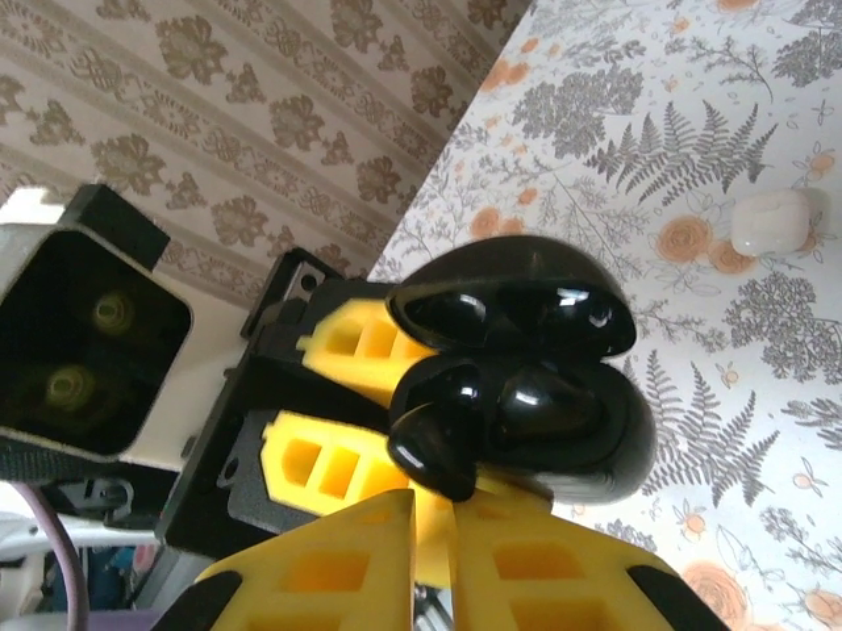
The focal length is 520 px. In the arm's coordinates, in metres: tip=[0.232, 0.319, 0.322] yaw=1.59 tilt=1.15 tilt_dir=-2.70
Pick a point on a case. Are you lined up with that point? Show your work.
Case: at (579, 427)
Going straight down, the gripper lands at: (797, 579)
Error right in the picture ≈ 0.032 m (measured parallel to the ground, though from here the point appears left of the landing spot)
Error up in the picture ≈ 0.007 m
Picture right, in the arm's axes = (cos(yaw), sin(yaw)) = (cos(1.59), sin(1.59)) = (-0.019, 1.000)
Picture up, in the arm's axes = (-sin(yaw), cos(yaw)) = (-1.000, -0.019)
Move = error right × picture right + error up × picture up = 0.032 × (-0.019, 1.000) + 0.007 × (-1.000, -0.019) = (-0.008, 0.032) m
New position = tip + move = (0.232, 0.319) + (-0.008, 0.032) = (0.224, 0.351) m
Length of the move = √((-0.008)² + 0.032²) = 0.033 m
Lined up (within 0.02 m)? 0.033 ≥ 0.02, so no
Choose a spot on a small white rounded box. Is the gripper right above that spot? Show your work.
Small white rounded box: at (774, 221)
Going straight down, the gripper lands at: (797, 579)
Error right in the picture ≈ 0.063 m (measured parallel to the ground, though from here the point appears left of the landing spot)
Error up in the picture ≈ 0.210 m
Picture right, in the arm's axes = (cos(yaw), sin(yaw)) = (cos(1.59), sin(1.59)) = (-0.019, 1.000)
Picture up, in the arm's axes = (-sin(yaw), cos(yaw)) = (-1.000, -0.019)
Move = error right × picture right + error up × picture up = 0.063 × (-0.019, 1.000) + 0.210 × (-1.000, -0.019) = (-0.211, 0.059) m
New position = tip + move = (0.232, 0.319) + (-0.211, 0.059) = (0.021, 0.378) m
Length of the move = √((-0.211)² + 0.059²) = 0.219 m
Lined up (within 0.02 m)? 0.219 ≥ 0.02, so no
